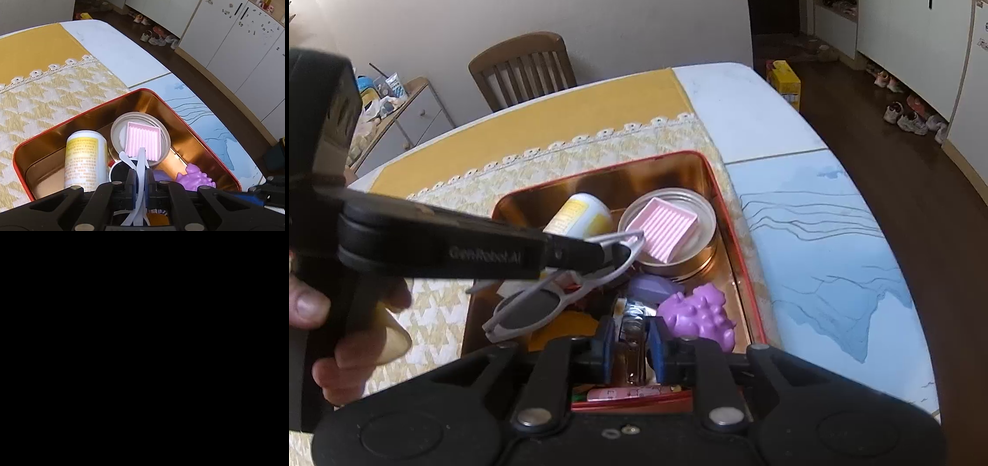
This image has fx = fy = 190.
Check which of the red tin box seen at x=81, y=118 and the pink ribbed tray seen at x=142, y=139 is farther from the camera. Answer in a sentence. The pink ribbed tray is further away.
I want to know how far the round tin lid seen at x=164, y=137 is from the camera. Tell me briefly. Approximately 23.2 centimeters.
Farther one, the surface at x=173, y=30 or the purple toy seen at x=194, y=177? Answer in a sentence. It's the surface at x=173, y=30.
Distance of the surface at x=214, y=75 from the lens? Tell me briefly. About 180.5 centimeters from the camera.
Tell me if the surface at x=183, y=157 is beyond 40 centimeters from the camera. No.
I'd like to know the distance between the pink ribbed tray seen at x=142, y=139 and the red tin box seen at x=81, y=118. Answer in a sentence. They're about 7.5 centimeters apart.
